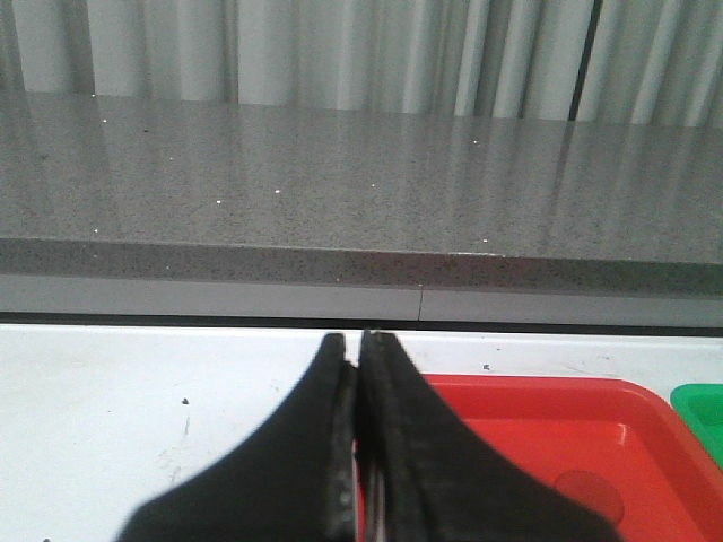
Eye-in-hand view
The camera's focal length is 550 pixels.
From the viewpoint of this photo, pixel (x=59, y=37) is 107.0 cm away.
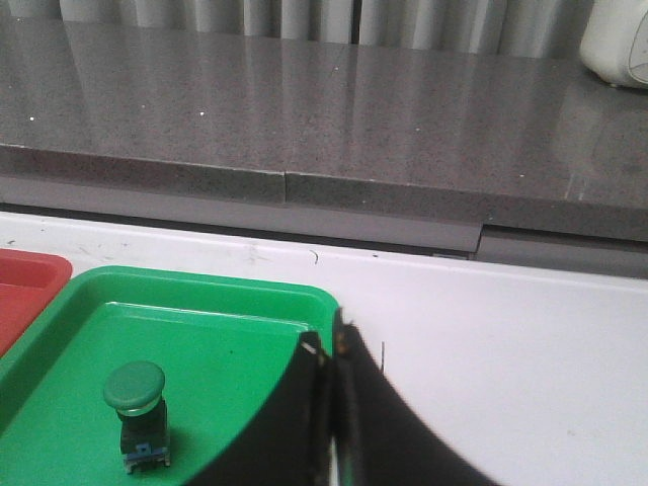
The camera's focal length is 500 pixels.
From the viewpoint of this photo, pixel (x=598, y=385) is 43.8 cm away.
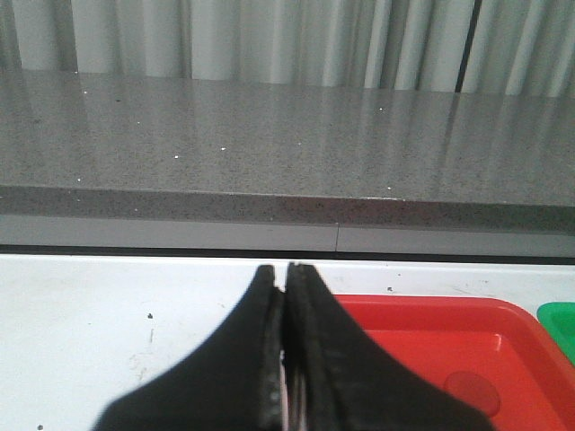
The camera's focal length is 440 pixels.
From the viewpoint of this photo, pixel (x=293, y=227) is 57.2 cm away.
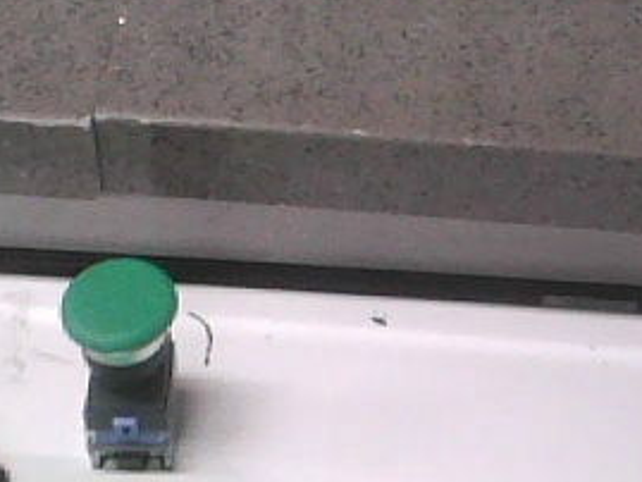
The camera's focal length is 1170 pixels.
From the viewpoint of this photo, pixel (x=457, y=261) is 48.7 cm away.
